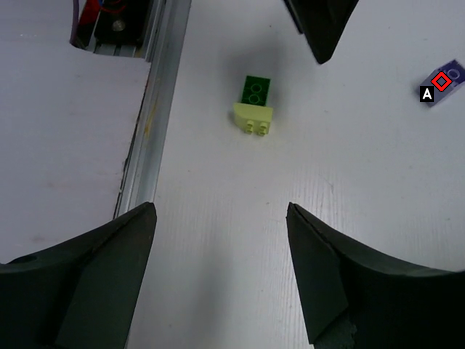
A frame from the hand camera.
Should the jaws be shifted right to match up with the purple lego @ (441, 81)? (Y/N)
Y

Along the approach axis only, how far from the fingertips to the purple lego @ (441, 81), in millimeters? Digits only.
222

